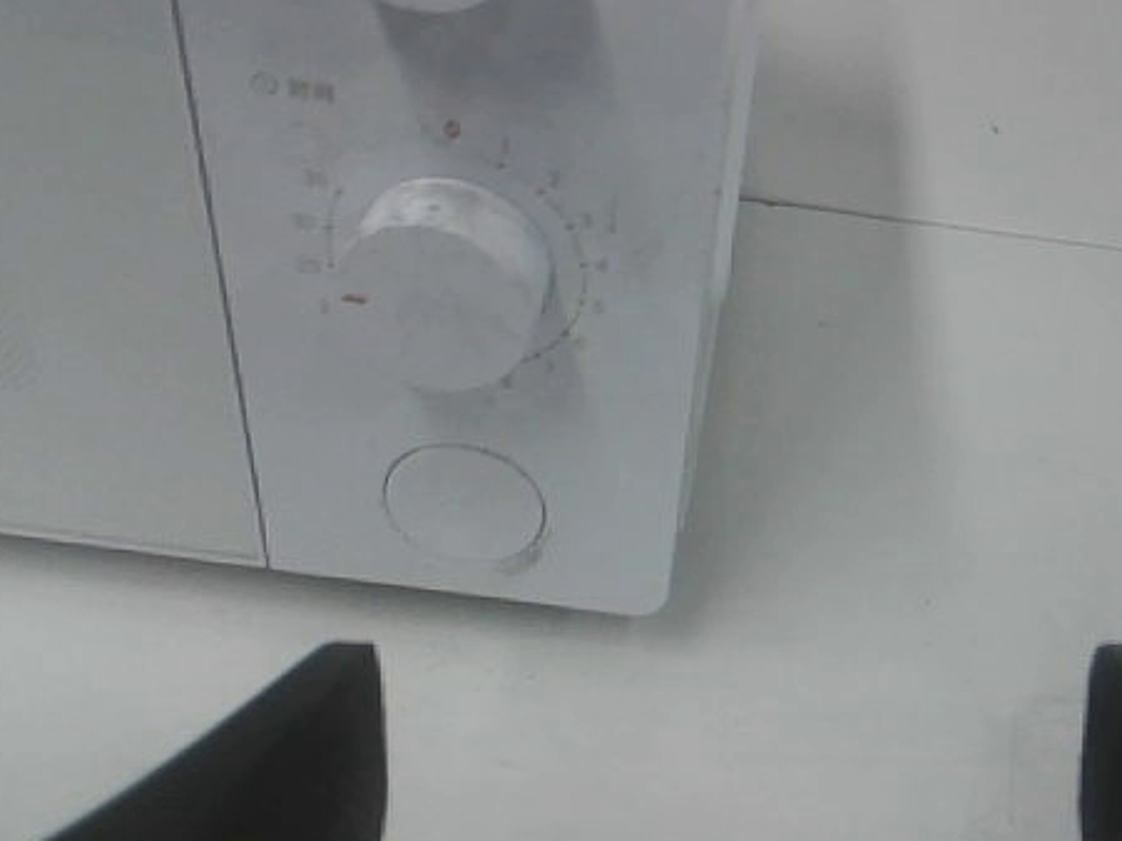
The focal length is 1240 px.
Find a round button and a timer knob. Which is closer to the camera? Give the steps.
Round button: pixel (466, 503), depth: about 27.3 cm
Timer knob: pixel (449, 264), depth: about 21.7 cm
Compare the depths: 21.7 < 27.3
Closer: timer knob
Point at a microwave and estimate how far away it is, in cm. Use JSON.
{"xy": [344, 155], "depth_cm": 22.5}
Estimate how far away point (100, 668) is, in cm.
28.2
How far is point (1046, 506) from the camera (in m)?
0.372
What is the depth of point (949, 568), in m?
0.344
